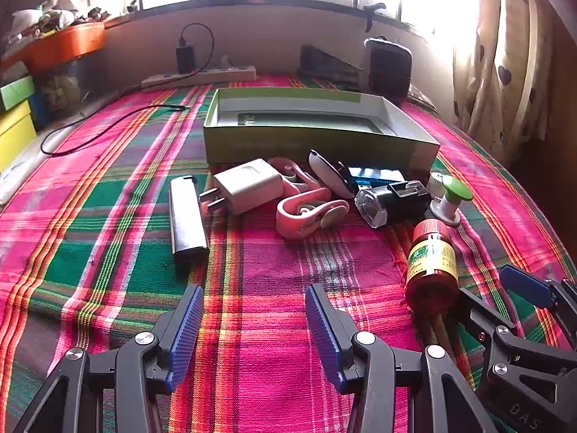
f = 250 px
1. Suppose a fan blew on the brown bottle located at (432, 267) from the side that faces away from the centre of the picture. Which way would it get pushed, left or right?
left
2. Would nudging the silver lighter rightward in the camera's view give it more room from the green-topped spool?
no
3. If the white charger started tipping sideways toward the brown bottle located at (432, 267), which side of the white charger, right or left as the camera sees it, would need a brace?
right
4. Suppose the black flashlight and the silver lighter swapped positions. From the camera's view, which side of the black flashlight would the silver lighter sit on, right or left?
right
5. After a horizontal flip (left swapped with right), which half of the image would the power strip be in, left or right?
right
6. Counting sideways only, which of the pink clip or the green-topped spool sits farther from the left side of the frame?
the green-topped spool
